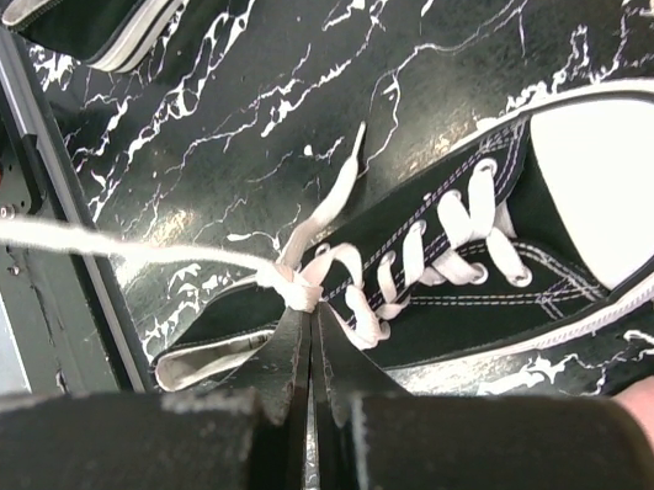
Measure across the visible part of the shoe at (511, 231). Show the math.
Real span ≈ 8.9 cm
Opposite edges: (475, 134), (554, 343)
Span in the image = √((554 − 475)² + (343 − 134)²) = 223 px
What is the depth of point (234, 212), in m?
0.305
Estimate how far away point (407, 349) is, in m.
0.214
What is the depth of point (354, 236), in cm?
21.8
